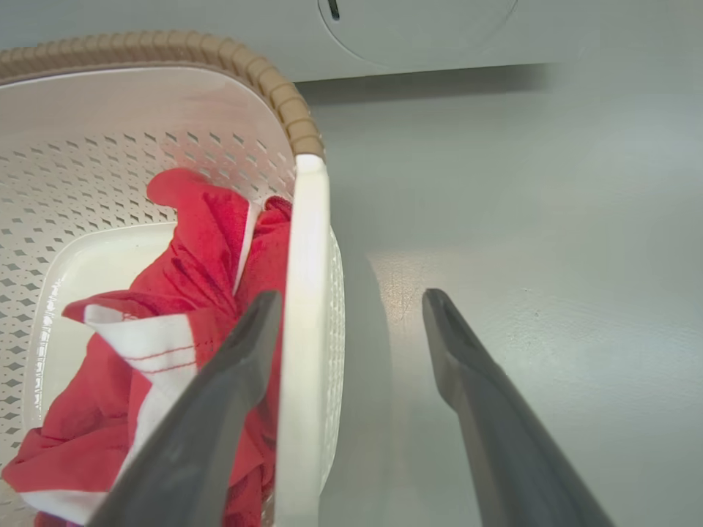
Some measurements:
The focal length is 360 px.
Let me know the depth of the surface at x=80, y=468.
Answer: approx. 5.9 inches
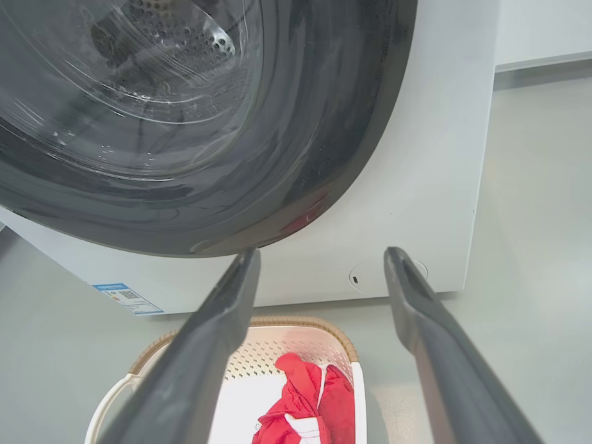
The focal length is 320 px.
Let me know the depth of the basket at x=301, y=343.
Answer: approx. 15.3 inches
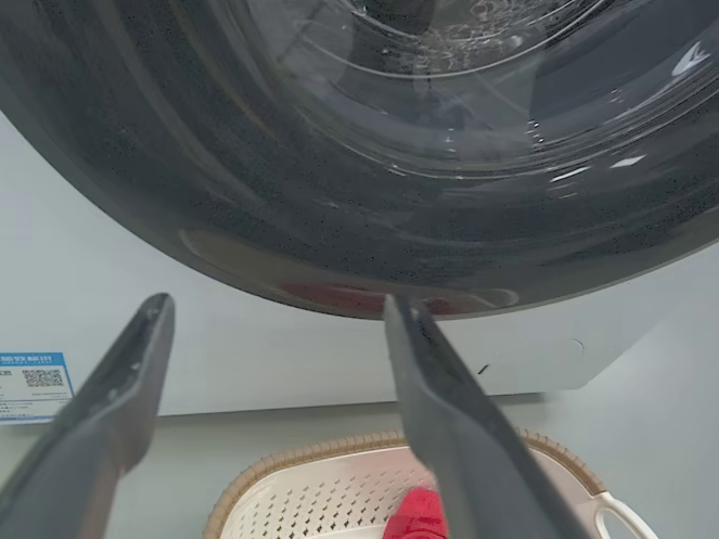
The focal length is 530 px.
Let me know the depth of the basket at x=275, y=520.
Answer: approx. 14.8 inches
